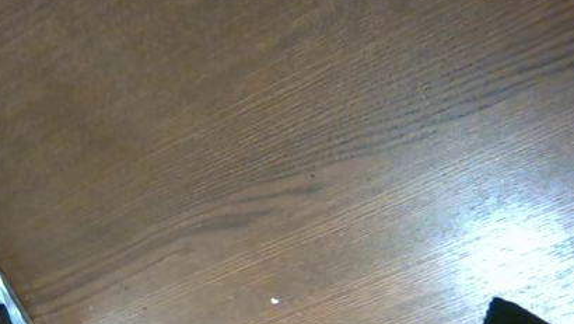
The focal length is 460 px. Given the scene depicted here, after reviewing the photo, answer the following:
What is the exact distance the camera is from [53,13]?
25.5 centimetres

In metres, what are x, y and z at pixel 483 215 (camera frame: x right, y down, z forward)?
(0.121, 0.033, 0.298)

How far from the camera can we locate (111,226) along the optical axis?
29.4 centimetres

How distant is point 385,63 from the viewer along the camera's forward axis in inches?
10.64

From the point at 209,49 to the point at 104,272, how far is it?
169 mm

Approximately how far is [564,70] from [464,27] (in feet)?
0.21

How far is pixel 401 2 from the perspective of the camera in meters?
0.26

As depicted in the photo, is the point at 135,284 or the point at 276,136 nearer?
the point at 276,136

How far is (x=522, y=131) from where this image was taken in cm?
28.4

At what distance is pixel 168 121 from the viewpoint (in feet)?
0.90

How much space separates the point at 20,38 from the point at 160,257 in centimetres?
16.5

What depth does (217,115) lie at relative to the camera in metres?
0.28

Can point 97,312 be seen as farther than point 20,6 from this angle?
Yes

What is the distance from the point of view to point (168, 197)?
11.38 inches

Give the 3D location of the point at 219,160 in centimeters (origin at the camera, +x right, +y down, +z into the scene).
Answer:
(-4.3, -0.1, 28.3)

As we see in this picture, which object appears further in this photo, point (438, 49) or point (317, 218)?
point (317, 218)

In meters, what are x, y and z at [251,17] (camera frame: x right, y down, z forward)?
(-0.021, -0.083, 0.260)

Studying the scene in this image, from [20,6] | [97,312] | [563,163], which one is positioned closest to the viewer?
[20,6]

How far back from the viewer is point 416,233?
11.81 inches

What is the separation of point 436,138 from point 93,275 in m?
0.24

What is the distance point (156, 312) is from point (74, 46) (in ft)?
0.61

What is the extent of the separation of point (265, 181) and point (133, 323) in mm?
144

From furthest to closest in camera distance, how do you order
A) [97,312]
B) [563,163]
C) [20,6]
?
[97,312]
[563,163]
[20,6]
